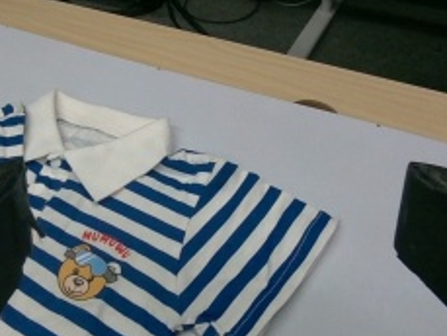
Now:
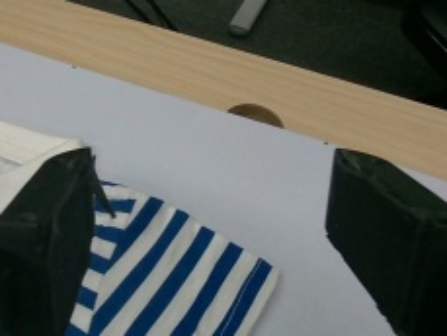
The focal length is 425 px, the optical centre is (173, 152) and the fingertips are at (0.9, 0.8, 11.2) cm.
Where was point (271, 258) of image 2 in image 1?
[332, 210]
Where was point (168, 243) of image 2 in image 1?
[242, 197]
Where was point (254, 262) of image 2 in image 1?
[316, 214]
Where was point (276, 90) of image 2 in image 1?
[332, 89]
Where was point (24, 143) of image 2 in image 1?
[121, 122]
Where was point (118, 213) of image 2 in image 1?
[200, 173]
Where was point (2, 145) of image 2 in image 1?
[105, 124]
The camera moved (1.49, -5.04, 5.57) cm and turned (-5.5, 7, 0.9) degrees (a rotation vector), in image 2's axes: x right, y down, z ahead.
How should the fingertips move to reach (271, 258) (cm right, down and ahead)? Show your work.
In image 1: (332, 210)
Lens distortion: small
Corrected for the turn = (332, 210) rotated by (5.5, -7, -0.9) degrees = (275, 165)
Parallax in y = 165 - 258 = -93 px
Pixels from centre = 165 - 152 = 13 px
Depth = (focal length × move down - pixels from centre × move ahead) / parallax = (425 × (-5.04) - 13 × 5.57) / (-93) = (-2142 - 72.41) / (-93) = -2214.41 / (-93) = 23.8 cm
Right of the camera = (x - centre x) × depth / focal length = (271 - 173) × 23.8 / 425 = 5.5 cm
Down from the camera = (y - centre y) × depth / focal length = (258 - 152) × 23.8 / 425 = 5.9 cm
Offset = (right, down, depth) - fingertips = (5.5, 5.9, 23.8) - (0.9, 0.8, 11.2) = (4.6, 5.1, 12.6) cm
Would the fingertips close on that exact spot? no
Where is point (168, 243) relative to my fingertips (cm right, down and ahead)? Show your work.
In image 1: (242, 197)
Lens distortion: small
Corrected for the turn = (242, 197) rotated by (5.5, -7, -0.9) degrees = (190, 155)
Parallax in y = 155 - 243 = -88 px
Pixels from centre = 155 - 152 = 3 px
Depth = (focal length × move down - pixels from centre × move ahead) / parallax = (425 × (-5.04) - 3 × 5.57) / (-88) = (-2142 - 16.71) / (-88) = -2158.71 / (-88) = 24.5 cm
Right of the camera = (x - centre x) × depth / focal length = (168 - 173) × 24.5 / 425 = -0.3 cm
Down from the camera = (y - centre y) × depth / focal length = (243 - 152) × 24.5 / 425 = 5.2 cm
Offset = (right, down, depth) - fingertips = (-0.3, 5.2, 24.5) - (0.9, 0.8, 11.2) = (-1.2, 4.4, 13.3) cm
Would the fingertips close on that exact spot? no
